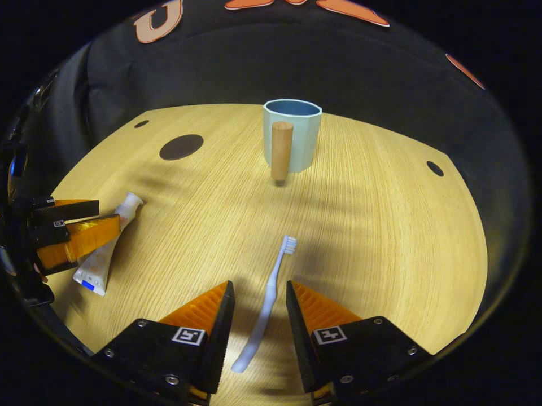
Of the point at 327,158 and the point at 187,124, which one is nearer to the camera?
the point at 327,158

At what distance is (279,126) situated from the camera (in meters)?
0.195

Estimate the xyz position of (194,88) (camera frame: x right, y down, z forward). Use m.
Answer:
(-0.242, -0.437, 0.445)

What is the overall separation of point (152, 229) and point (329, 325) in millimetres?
247

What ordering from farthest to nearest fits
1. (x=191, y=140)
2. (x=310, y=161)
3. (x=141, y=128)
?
(x=141, y=128) → (x=191, y=140) → (x=310, y=161)

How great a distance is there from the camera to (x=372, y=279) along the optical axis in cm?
17.3

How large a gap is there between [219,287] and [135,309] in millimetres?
142

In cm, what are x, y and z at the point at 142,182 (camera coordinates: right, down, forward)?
(-24.3, -4.7, 28.0)

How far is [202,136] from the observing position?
1.219 feet

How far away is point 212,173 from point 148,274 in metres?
0.203

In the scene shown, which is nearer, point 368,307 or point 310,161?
point 368,307

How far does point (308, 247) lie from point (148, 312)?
0.716 ft

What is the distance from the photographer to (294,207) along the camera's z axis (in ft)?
0.793

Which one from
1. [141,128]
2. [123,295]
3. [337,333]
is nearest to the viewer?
[337,333]

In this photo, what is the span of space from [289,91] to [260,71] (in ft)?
0.335

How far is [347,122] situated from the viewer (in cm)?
41.6

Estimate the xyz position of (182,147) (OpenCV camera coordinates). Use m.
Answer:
(-0.190, -0.140, 0.344)

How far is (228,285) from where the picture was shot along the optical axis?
138 millimetres

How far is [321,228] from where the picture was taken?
22.1 centimetres

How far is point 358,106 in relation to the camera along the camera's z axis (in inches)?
14.84

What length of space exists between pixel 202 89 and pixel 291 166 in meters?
0.470

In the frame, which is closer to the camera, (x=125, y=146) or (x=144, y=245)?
(x=144, y=245)

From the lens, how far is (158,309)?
0.143m
